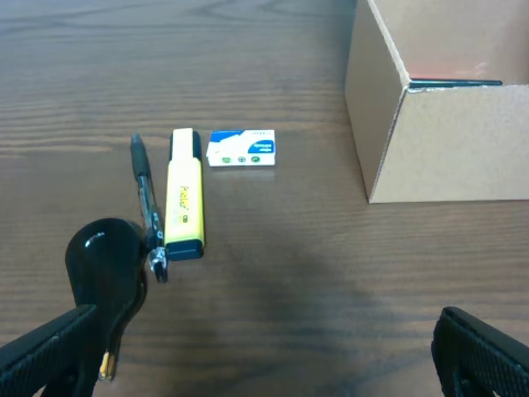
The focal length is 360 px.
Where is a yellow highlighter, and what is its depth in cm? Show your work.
Pixel: (183, 200)
Endpoints: (166, 194), (202, 194)
Span in the image = 202 - 166 = 36 px
Actual span: about 2.5 cm
Depth = focal length * actual span / span in the image = 360 * 2.5 / 36 = 25.0 cm
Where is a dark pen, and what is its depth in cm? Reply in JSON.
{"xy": [157, 260], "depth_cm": 22.5}
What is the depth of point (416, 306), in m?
0.21
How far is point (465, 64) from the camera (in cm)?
31.0
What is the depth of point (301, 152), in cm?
29.5
